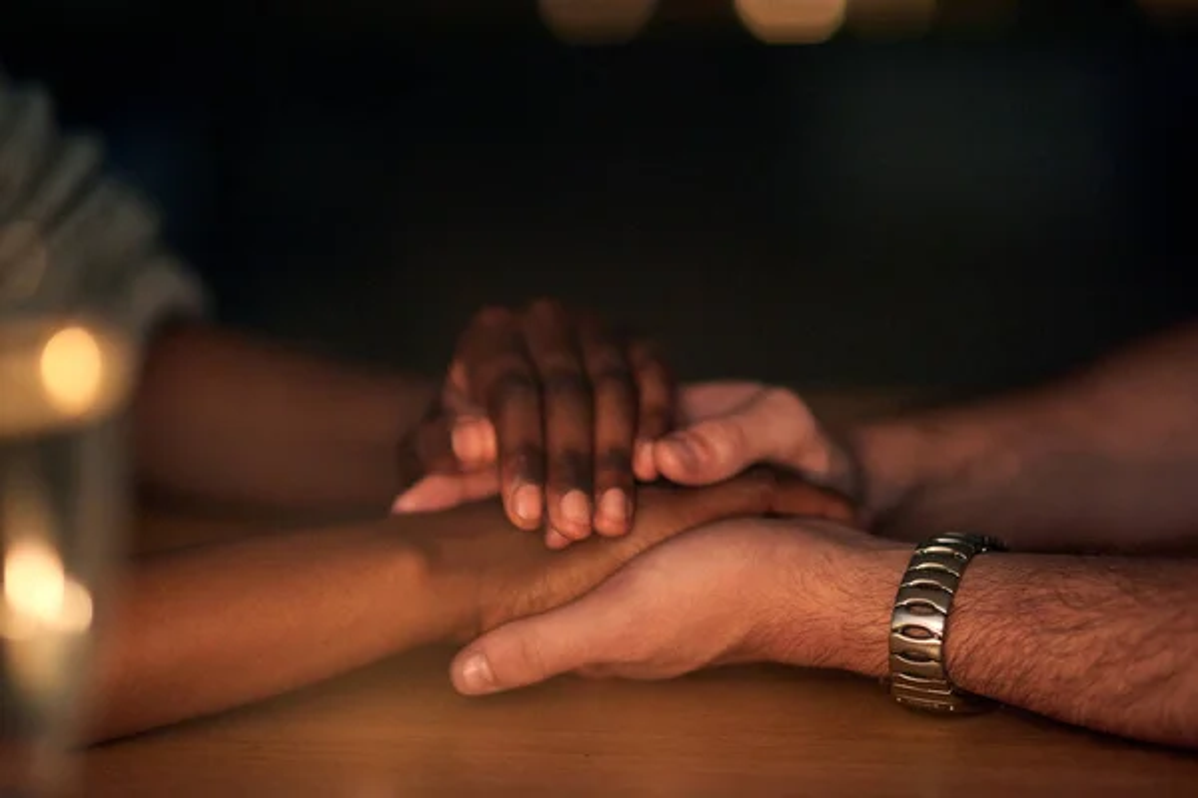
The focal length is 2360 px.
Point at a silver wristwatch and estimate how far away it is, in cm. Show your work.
Pixel: (931, 623)
Endpoints: (919, 709), (943, 535)
Size in the image = √((943 − 919)² + (709 − 535)²) = 176 px
Actual size ≈ 6.3 cm
Depth = focal length × actual size / size in the image = 2360 × 6.3 / 176 = 84.5 cm
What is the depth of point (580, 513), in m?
0.940
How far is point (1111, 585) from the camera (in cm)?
83.1
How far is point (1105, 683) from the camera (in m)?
0.807
